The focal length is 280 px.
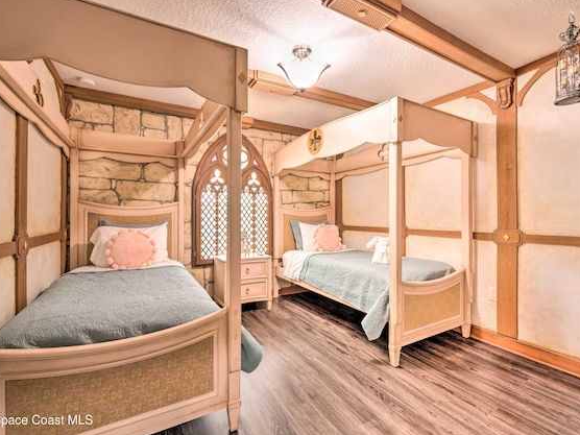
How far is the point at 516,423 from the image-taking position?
1616 mm

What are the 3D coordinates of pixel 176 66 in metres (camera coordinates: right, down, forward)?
(-0.53, -0.70, 1.30)

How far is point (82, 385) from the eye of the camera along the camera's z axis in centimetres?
118

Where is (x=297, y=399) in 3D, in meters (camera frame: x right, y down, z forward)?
(0.05, 1.17, 1.81)

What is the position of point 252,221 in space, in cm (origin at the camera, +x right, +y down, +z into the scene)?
(-53, 6, 397)

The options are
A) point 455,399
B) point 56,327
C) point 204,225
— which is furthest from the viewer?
point 204,225

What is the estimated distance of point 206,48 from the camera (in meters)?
1.37

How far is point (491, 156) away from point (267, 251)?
2.84 meters

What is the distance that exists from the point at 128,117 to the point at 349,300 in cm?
314

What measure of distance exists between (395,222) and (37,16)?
7.55 feet

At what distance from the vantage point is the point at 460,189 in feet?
9.76

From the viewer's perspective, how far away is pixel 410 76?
9.05ft

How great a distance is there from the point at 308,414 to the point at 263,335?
115cm

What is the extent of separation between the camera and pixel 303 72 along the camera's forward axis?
7.28ft

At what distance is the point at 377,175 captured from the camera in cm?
398

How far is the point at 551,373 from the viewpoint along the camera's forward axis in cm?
216

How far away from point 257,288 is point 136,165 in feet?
6.61

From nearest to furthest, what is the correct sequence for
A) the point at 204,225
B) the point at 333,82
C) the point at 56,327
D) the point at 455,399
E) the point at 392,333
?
the point at 56,327 < the point at 455,399 < the point at 392,333 < the point at 333,82 < the point at 204,225

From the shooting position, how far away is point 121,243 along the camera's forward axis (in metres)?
2.58

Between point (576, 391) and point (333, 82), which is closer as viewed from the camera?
point (576, 391)

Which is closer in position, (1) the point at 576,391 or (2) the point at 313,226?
(1) the point at 576,391

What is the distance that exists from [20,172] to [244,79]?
1468 mm

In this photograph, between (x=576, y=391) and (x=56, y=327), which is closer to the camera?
(x=56, y=327)
